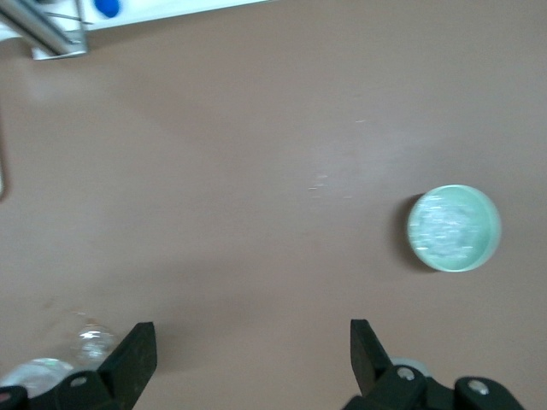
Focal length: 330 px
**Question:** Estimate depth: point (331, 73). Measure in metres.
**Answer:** 0.559

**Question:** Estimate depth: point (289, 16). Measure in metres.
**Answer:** 0.559

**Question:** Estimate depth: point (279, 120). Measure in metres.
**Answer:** 0.557

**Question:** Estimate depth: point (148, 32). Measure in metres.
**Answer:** 0.554

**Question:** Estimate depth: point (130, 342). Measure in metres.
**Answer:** 0.128

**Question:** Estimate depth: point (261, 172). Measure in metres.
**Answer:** 0.555

